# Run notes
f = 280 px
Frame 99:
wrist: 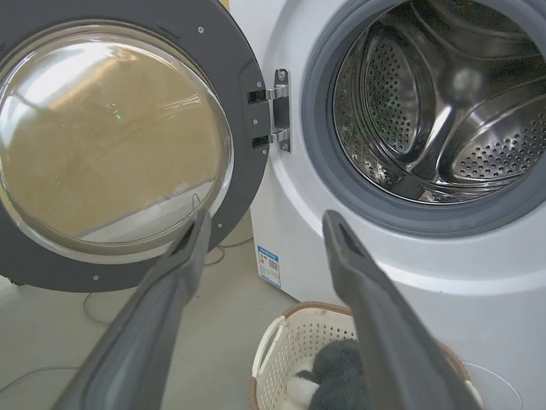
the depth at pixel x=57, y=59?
28.5 cm
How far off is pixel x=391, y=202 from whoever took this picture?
46.3 cm
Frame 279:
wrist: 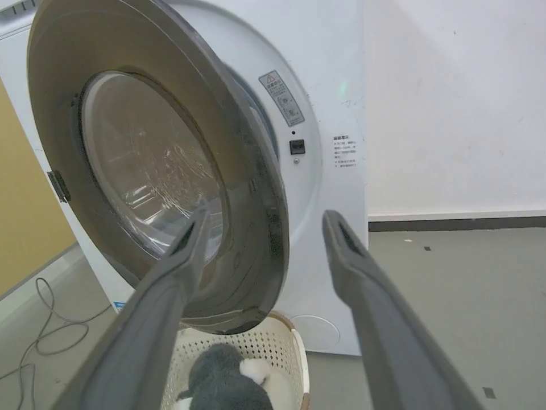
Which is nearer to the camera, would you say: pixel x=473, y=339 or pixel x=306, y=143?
pixel x=306, y=143
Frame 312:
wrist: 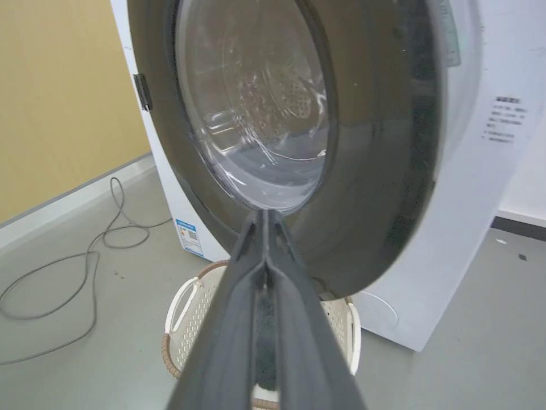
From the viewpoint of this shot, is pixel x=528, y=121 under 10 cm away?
no
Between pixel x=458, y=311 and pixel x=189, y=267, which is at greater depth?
pixel x=189, y=267
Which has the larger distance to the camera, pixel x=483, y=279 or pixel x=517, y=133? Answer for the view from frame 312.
pixel x=483, y=279
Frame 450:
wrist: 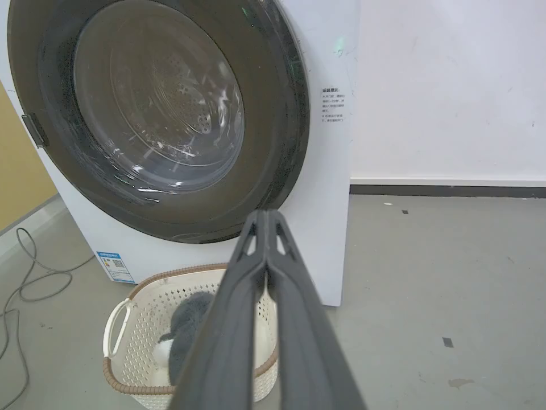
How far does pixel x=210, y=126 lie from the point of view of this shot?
49.1 cm
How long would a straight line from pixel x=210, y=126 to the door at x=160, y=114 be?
9.8 cm
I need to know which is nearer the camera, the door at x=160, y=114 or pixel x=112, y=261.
the door at x=160, y=114
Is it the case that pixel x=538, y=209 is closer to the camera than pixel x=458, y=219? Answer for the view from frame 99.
yes
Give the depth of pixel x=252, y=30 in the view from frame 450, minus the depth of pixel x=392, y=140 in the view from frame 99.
-44.8 cm
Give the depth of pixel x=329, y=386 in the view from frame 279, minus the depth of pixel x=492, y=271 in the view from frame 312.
-14.5 cm
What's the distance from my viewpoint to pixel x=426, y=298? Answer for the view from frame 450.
66.8 cm
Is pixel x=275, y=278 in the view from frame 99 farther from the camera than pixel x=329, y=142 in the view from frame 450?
yes
